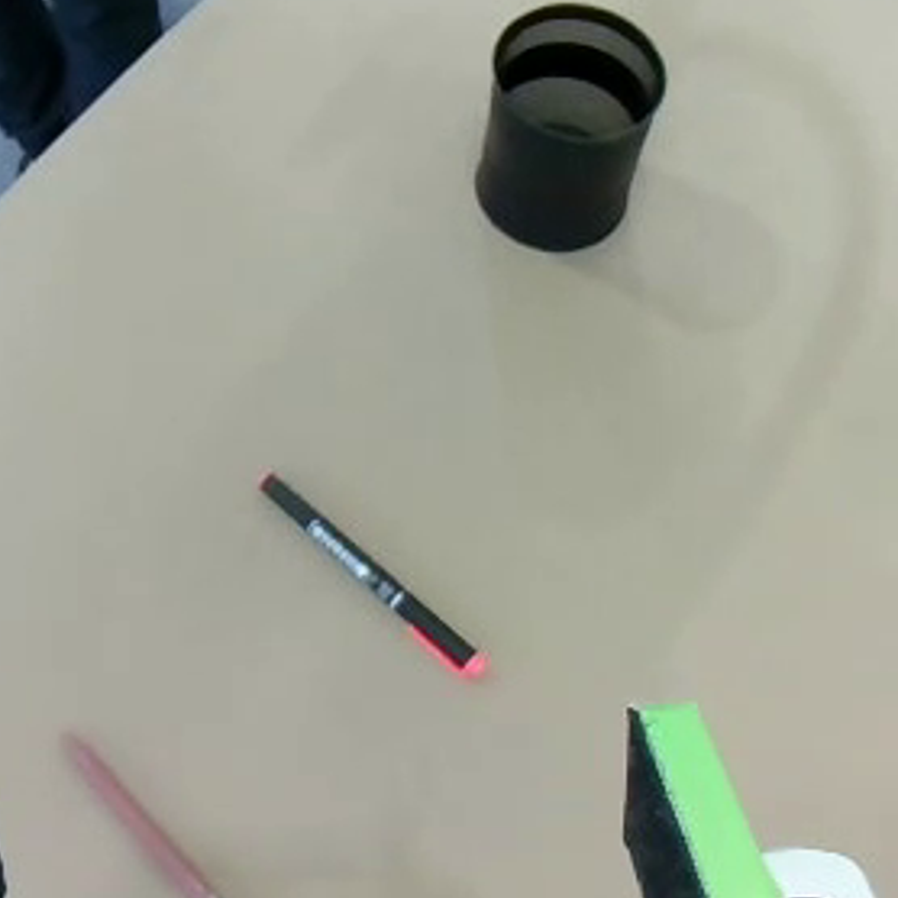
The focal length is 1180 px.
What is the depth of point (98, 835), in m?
0.500
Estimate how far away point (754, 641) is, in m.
0.514
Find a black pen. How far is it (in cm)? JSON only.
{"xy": [373, 576], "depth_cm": 52.9}
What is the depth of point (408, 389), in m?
0.572
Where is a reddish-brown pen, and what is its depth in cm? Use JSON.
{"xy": [176, 857], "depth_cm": 49.0}
